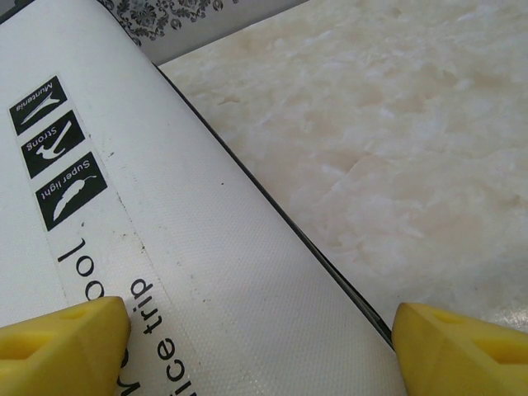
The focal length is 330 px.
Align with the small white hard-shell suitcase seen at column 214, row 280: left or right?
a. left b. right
a.
